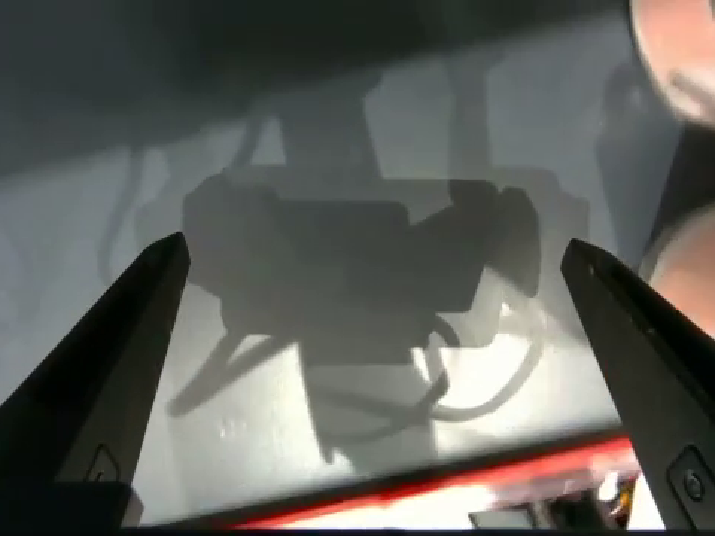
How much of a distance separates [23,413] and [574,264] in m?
0.121

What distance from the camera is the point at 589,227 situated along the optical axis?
0.543 feet

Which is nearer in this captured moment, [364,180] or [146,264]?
[146,264]

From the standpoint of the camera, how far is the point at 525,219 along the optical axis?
0.541ft

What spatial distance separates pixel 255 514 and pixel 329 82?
0.498 feet

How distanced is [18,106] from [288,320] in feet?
0.365

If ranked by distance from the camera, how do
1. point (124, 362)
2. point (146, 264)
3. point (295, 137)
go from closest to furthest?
point (124, 362) < point (146, 264) < point (295, 137)

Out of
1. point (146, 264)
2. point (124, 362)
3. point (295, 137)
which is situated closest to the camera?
point (124, 362)

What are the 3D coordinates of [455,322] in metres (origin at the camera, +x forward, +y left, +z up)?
(0.168, -0.033, -0.019)

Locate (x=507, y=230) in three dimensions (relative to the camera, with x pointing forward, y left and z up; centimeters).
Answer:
(16.5, -5.0, 1.3)

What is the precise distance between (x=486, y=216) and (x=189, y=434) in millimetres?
127

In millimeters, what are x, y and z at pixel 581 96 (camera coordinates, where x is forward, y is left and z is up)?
(161, -73, 56)

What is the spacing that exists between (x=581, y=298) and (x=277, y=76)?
0.111 meters

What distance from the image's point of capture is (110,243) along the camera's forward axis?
0.160 metres

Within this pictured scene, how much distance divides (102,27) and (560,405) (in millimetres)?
198

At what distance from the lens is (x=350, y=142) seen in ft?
0.523

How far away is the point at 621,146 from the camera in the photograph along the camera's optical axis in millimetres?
163

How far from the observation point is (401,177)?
162 millimetres

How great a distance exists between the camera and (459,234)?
0.541ft

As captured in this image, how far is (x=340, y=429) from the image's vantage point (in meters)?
0.171

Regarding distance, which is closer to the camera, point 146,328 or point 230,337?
point 146,328

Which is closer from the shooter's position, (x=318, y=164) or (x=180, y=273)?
(x=180, y=273)

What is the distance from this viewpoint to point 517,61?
0.159 m
